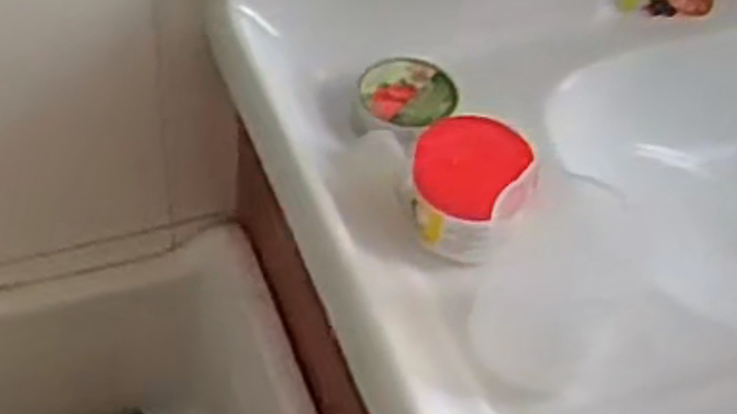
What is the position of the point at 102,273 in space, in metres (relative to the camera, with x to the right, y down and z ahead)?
(-0.269, 0.067, 1.099)

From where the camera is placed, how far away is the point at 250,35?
2.720 ft

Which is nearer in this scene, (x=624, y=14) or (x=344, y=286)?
(x=344, y=286)

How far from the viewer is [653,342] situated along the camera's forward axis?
0.649 m

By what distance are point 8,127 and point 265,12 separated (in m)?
0.254

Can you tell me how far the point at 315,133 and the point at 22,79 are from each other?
26.0 cm

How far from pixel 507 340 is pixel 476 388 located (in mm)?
37

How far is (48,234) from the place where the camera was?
1.041m

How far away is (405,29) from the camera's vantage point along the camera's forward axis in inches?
34.29

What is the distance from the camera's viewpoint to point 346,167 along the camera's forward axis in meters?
0.805

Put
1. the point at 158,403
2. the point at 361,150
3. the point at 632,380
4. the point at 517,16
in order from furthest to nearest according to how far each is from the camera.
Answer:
the point at 158,403 → the point at 517,16 → the point at 361,150 → the point at 632,380

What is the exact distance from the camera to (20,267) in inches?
41.59

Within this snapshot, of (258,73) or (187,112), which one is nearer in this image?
(258,73)

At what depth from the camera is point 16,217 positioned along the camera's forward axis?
3.306 ft

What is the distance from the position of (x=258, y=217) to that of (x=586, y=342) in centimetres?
45.7

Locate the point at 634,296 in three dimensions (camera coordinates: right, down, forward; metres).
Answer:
(0.159, 0.053, 0.666)

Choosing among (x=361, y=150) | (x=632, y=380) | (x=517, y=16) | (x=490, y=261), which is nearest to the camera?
(x=632, y=380)

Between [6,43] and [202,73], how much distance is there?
167 millimetres

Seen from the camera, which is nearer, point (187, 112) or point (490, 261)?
point (490, 261)

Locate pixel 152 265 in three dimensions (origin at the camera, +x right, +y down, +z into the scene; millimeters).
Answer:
(-221, 60, 1111)

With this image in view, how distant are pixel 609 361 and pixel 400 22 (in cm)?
33.8

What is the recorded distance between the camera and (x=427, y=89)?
841 millimetres

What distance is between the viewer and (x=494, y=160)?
73.0cm
